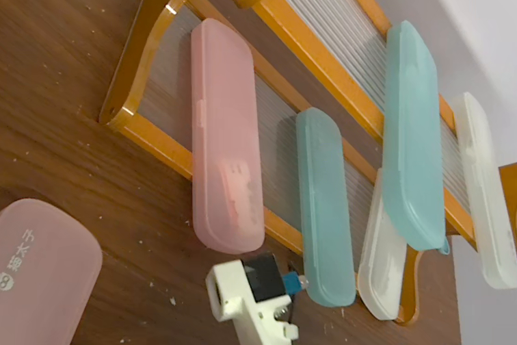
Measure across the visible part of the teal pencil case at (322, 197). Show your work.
Physical span ≈ 21.6 cm
Edge pixels: (314, 108), (333, 306)
Span in the image = √((333 - 314)² + (306 - 108)²) = 199 px
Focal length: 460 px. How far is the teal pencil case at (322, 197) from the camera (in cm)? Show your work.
Depth = focal length × physical span / span in the image = 460 × 21.6 / 199 = 49.9 cm
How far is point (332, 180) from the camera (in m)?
0.552
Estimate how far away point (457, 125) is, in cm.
55.1
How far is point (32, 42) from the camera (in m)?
0.352
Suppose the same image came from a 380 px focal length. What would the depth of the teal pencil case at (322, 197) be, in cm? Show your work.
Depth = focal length × physical span / span in the image = 380 × 21.6 / 199 = 41.2 cm
